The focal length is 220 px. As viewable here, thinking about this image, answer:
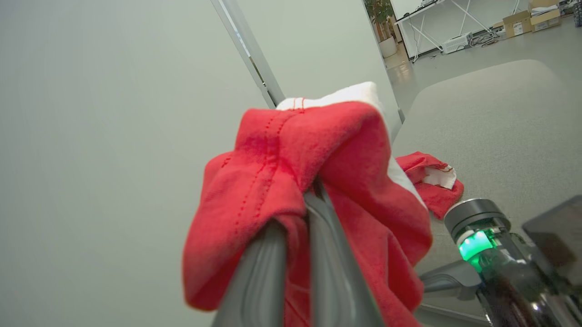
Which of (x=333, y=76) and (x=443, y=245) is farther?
(x=333, y=76)

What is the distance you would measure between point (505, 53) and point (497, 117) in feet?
8.62

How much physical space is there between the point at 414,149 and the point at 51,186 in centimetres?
91.5

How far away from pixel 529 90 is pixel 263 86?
2.901ft

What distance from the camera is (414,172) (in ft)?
1.58

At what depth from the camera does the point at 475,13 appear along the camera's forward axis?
297.9 centimetres

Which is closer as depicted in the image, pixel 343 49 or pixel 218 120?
pixel 218 120

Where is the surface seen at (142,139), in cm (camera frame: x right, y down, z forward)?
(-31.5, -3.1, 45.7)

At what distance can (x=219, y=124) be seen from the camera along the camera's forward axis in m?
0.59

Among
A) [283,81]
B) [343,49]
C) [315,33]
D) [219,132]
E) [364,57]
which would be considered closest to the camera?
[219,132]

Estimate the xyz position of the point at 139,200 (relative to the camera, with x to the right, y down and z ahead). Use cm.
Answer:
(-31.6, 9.4, 44.5)

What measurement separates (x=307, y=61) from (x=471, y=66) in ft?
8.68

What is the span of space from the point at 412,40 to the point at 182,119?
423.1cm

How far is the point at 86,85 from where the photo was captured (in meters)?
0.39

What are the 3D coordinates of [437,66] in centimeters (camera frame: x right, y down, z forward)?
(205.1, -125.3, 307.4)

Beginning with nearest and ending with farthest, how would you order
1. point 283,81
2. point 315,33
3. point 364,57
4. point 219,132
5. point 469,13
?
1. point 219,132
2. point 283,81
3. point 315,33
4. point 364,57
5. point 469,13

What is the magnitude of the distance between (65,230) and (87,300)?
0.441 ft

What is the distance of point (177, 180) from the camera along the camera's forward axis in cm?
50.3

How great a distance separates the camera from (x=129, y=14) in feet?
1.48

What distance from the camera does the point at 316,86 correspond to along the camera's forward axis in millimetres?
896

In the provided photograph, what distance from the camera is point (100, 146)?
403 millimetres

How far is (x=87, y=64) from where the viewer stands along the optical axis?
0.40 metres

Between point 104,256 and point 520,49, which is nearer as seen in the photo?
point 104,256
